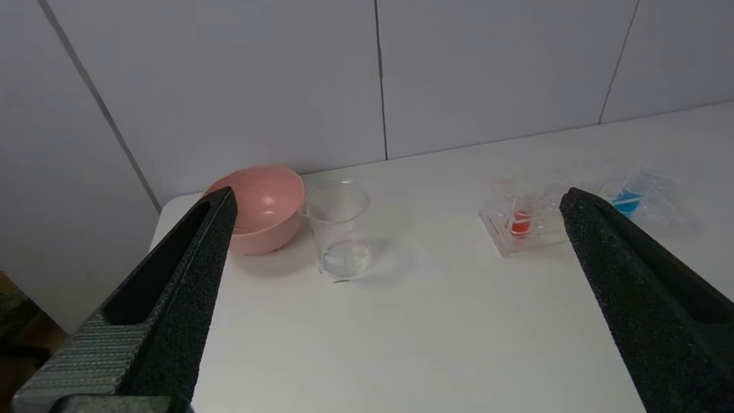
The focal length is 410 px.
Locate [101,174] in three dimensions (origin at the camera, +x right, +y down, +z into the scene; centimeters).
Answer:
(-43.1, -5.1, 66.2)

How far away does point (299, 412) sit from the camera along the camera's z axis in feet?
1.335

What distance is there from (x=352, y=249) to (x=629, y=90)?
56.6 centimetres

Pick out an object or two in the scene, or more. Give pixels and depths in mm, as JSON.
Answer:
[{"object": "rack", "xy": [520, 227], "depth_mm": 506}]

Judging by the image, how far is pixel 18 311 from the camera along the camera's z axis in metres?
1.432

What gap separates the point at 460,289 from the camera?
0.494m

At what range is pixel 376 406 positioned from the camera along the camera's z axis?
0.404 metres

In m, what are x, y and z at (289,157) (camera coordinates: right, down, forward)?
(-0.129, -0.081, 0.688)

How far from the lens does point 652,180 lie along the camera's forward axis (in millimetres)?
590

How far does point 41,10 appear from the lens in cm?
48.5

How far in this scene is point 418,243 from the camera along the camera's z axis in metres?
0.553

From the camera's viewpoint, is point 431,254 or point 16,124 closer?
point 431,254

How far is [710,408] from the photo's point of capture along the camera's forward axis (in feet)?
0.216

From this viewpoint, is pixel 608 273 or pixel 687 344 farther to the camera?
pixel 608 273

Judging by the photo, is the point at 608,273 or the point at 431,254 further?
the point at 431,254

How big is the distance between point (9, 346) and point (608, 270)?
5.333 ft

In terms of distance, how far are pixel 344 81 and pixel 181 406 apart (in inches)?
23.39

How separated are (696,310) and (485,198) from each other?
537 mm
